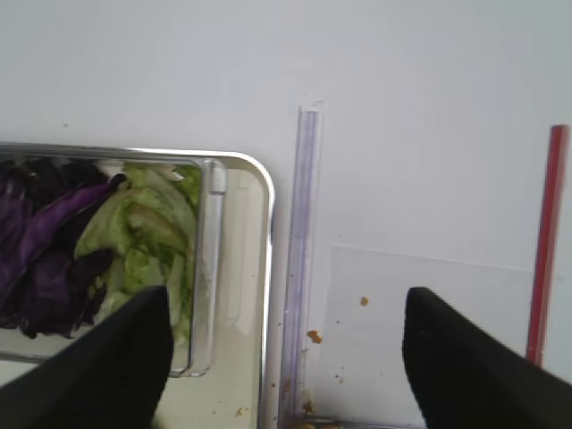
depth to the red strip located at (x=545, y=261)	30.0 cm
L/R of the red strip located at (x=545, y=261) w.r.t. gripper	right
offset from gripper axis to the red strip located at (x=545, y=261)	17.7 cm right; 7.4 cm down
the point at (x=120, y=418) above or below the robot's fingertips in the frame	below
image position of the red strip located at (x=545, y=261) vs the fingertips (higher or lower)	higher
